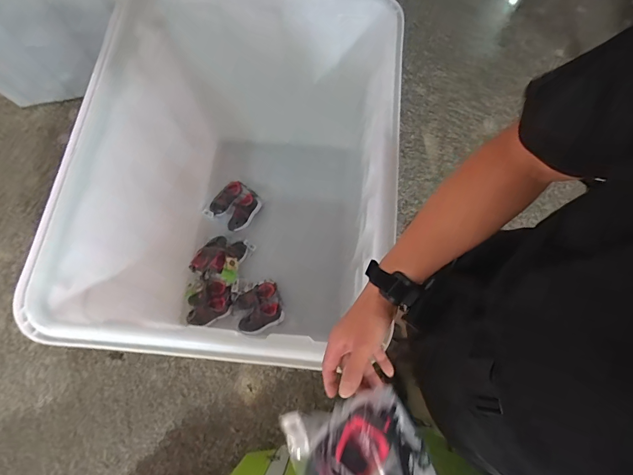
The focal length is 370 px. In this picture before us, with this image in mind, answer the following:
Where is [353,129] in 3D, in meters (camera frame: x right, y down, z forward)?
(0.138, -0.405, 1.385)

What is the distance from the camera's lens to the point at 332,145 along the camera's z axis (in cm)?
150.1

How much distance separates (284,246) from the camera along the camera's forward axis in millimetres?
1448

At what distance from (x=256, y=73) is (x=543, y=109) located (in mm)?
1125

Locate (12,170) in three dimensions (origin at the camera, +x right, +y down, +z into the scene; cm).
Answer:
(-128.2, -28.1, 156.4)

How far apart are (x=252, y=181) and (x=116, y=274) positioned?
2.526 feet

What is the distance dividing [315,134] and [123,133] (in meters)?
0.695

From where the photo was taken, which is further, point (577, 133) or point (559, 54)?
point (559, 54)

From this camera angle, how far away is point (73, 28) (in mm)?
1300

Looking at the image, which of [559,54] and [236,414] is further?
[559,54]

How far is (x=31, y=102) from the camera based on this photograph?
160.5 centimetres

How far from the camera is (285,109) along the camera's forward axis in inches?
54.12

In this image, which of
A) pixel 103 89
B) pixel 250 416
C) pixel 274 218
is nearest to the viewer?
pixel 103 89

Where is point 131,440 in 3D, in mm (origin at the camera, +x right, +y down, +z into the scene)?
(-632, 694, 1247)

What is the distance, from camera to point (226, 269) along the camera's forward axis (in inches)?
52.57

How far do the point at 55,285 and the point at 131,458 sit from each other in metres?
0.766

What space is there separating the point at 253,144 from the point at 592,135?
4.469 feet

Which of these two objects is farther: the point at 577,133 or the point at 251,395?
the point at 251,395

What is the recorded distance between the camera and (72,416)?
1.285 metres

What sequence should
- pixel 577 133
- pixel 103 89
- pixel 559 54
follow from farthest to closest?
pixel 559 54
pixel 103 89
pixel 577 133

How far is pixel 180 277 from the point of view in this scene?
1.310m

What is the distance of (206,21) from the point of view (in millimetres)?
1112

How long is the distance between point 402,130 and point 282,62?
69.3 centimetres
